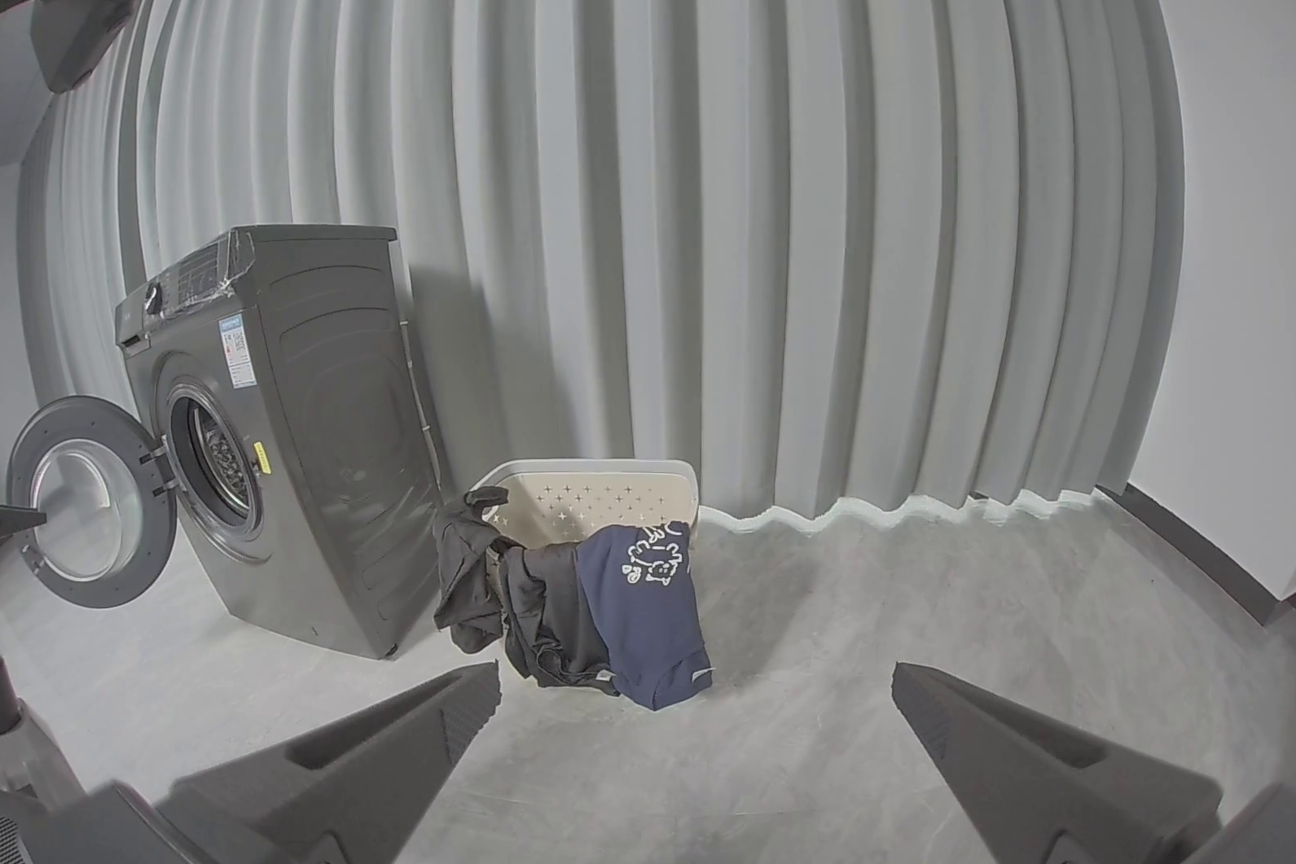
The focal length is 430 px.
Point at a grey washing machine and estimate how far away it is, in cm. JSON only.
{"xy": [330, 392], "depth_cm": 61.5}
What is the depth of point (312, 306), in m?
0.555
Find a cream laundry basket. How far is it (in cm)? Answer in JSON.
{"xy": [558, 502], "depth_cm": 81.0}
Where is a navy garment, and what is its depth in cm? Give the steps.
Pixel: (634, 571)
Endpoints: (594, 624), (696, 608)
Span in the image = √((696 - 594)² + (624 - 608)²) = 103 px
Actual span ≈ 13.6 cm
Distance from the camera = focal length · actual span / span in the image = 430 · 13.6 / 103 = 56.8 cm
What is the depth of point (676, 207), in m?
0.864
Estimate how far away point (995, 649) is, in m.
0.707
